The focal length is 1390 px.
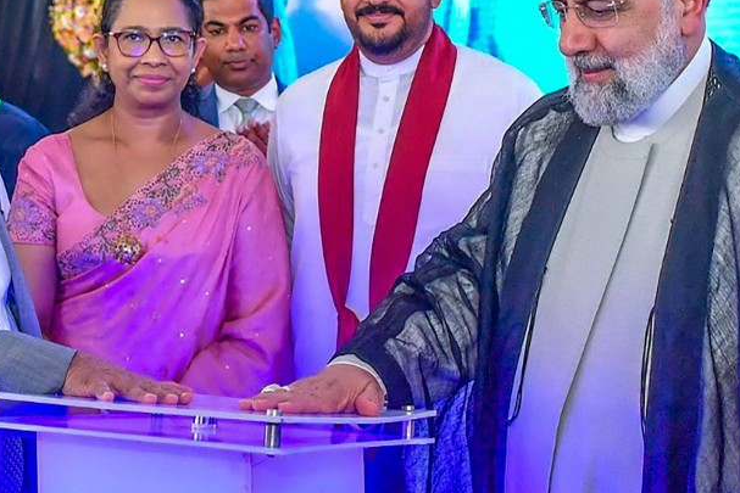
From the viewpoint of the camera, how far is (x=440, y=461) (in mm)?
2998

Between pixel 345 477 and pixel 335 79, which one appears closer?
pixel 345 477

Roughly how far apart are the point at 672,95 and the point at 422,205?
3.40 ft

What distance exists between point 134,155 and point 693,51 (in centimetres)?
134

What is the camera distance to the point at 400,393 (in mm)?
2449

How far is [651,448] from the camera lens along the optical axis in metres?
2.28

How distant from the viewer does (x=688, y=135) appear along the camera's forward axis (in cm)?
253

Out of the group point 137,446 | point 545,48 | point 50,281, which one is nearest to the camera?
point 137,446

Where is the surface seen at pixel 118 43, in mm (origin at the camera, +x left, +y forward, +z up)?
(586, 3196, 475)

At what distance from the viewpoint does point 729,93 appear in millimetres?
2413

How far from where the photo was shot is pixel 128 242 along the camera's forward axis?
310 centimetres

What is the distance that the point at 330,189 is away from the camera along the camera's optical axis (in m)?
3.52

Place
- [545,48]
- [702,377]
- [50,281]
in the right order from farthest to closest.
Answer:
[545,48] → [50,281] → [702,377]

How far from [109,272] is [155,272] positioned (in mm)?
109

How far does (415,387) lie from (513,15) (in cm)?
431

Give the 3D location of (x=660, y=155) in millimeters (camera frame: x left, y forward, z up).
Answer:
(-525, 2537, 166)

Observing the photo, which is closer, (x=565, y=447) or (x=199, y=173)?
(x=565, y=447)

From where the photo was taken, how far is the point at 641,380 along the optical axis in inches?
93.9

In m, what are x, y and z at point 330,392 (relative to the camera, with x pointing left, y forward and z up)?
(0.06, 2.28, -0.24)

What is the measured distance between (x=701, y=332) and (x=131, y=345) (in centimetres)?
134

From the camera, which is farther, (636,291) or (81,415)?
(636,291)

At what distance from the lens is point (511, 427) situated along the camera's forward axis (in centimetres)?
259

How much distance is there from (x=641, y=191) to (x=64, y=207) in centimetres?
134
